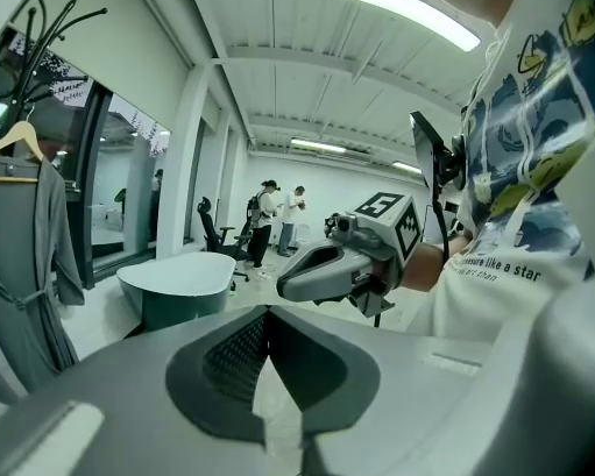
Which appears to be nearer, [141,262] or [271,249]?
[141,262]

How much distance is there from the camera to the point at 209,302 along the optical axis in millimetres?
834

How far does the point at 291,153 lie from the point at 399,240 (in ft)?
13.733

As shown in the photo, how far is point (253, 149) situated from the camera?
12.170 feet

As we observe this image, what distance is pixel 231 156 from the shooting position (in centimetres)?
288.5

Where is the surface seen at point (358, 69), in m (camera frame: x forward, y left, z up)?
(1.289, -0.675, 1.640)

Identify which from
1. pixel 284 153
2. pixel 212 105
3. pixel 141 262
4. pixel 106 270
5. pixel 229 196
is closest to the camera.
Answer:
pixel 106 270

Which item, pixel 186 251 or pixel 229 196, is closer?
pixel 186 251

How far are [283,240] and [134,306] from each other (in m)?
3.360

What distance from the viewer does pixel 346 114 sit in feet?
8.226

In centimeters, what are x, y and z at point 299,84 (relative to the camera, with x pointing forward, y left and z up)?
(186.4, -10.5, 203.8)

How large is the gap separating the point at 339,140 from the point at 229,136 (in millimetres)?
2226

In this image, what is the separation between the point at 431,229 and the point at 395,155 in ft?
6.068

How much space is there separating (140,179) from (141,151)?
0.273 metres

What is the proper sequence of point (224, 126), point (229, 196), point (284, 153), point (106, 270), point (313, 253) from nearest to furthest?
point (313, 253)
point (106, 270)
point (224, 126)
point (229, 196)
point (284, 153)

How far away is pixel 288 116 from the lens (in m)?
2.773

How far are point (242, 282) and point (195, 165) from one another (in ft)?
5.866

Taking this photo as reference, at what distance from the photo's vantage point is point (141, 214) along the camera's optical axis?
1.321 m

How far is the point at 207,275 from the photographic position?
1.470 metres

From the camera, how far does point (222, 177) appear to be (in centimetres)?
292.8

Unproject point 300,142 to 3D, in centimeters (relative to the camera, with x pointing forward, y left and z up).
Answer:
(319.1, -11.2, 187.9)

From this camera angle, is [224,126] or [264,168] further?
[264,168]

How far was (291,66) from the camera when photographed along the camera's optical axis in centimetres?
135.7
